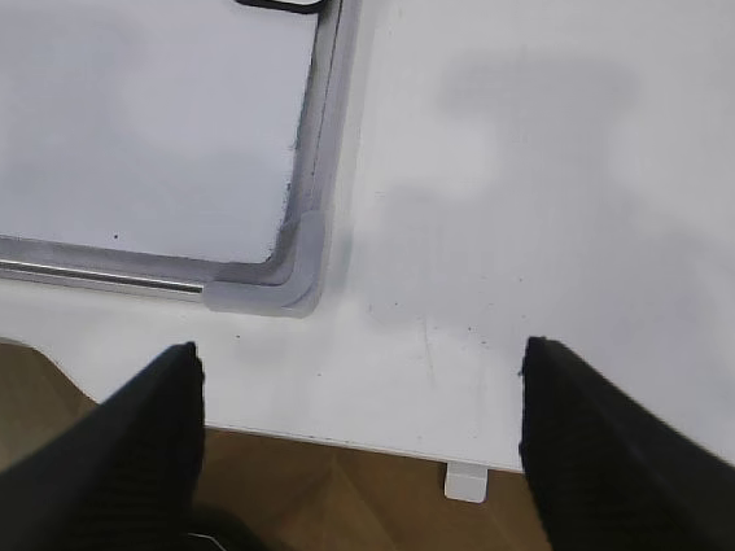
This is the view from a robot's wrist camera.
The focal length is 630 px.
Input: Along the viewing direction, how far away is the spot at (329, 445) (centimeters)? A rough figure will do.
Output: 28 centimeters, roughly.
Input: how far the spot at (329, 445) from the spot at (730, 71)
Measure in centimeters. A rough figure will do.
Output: My estimate is 28 centimeters.
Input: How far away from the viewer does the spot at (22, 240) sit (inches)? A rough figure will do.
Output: About 11 inches.
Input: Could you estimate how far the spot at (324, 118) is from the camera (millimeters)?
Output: It's about 311 millimeters away.
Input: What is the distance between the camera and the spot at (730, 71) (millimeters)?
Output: It's 337 millimeters away.
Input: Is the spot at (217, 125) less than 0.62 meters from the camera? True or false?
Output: True.
